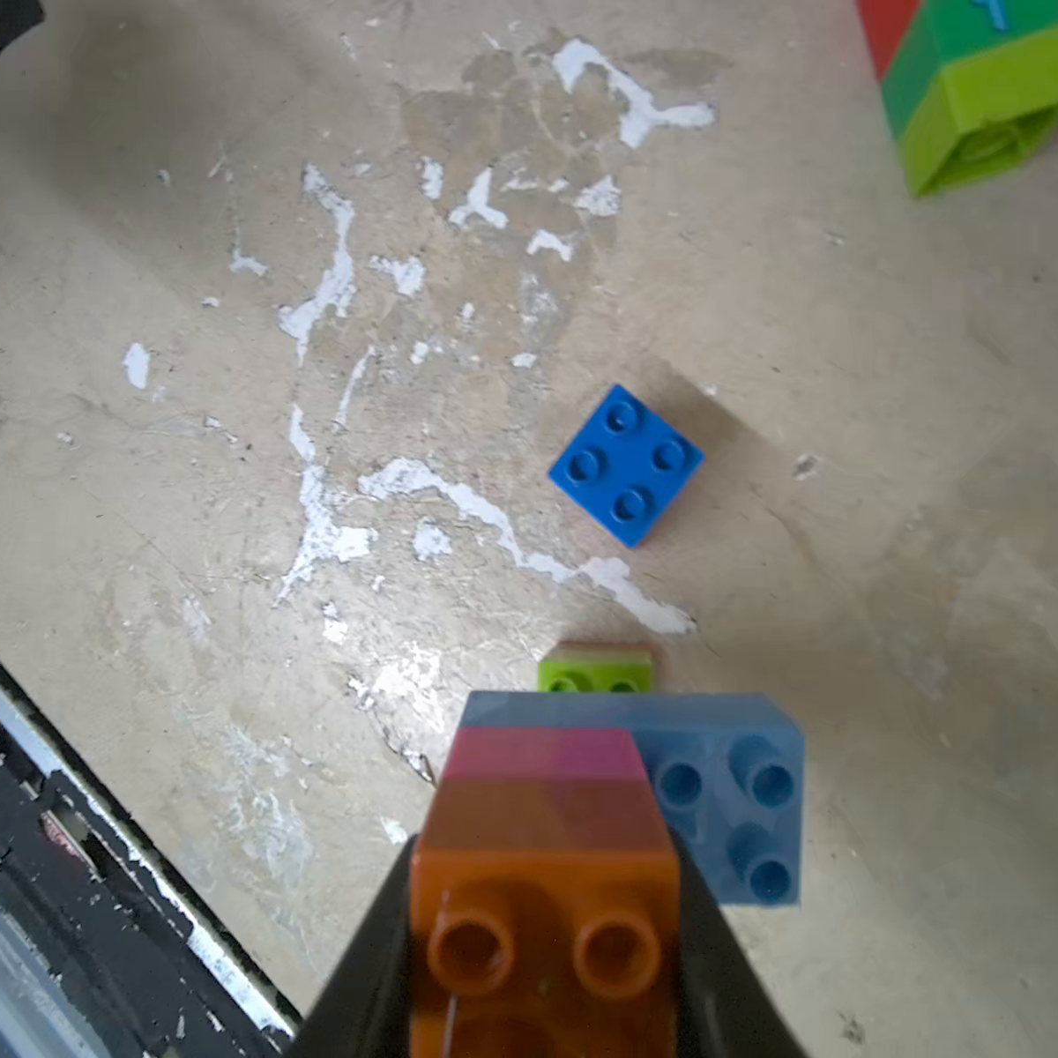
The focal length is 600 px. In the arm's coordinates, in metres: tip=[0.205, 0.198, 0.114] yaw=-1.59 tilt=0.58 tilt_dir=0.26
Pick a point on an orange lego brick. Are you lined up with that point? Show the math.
Orange lego brick: at (546, 861)
Spot straight below the gripper: (536, 866)
Offset right in the image: about 0.006 m
Offset up in the image: about 0.012 m
Image right, in the arm's axes = (cos(yaw), sin(yaw)) = (cos(-1.59), sin(-1.59)) = (-0.019, -1.000)
Image up, in the arm's axes = (-sin(yaw), cos(yaw)) = (1.000, -0.019)
Move = offset right * image right + offset up * image up = 0.006 * (-0.019, -1.000) + 0.012 * (1.000, -0.019) = (0.012, -0.006) m
New position = tip + move = (0.205, 0.198) + (0.012, -0.006) = (0.217, 0.192) m
Distance to move = sqrt(0.012^2 + (-0.006)^2) = 0.013 m
Lined up (within 0.02 m)? 0.013 < 0.02, so yes
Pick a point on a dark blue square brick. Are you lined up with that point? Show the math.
Dark blue square brick: at (628, 460)
Spot straight below the gripper: (536, 866)
Offset right in the image: about 0.014 m
Offset up in the image: about 0.073 m
Image right, in the arm's axes = (cos(yaw), sin(yaw)) = (cos(-1.59), sin(-1.59)) = (-0.019, -1.000)
Image up, in the arm's axes = (-sin(yaw), cos(yaw)) = (1.000, -0.019)
Move = offset right * image right + offset up * image up = 0.014 * (-0.019, -1.000) + 0.073 * (1.000, -0.019) = (0.073, -0.015) m
New position = tip + move = (0.205, 0.198) + (0.073, -0.015) = (0.278, 0.183) m
Distance to move = sqrt(0.073^2 + (-0.015)^2) = 0.075 m
Lined up (within 0.02 m)? 0.075 >= 0.02, so no
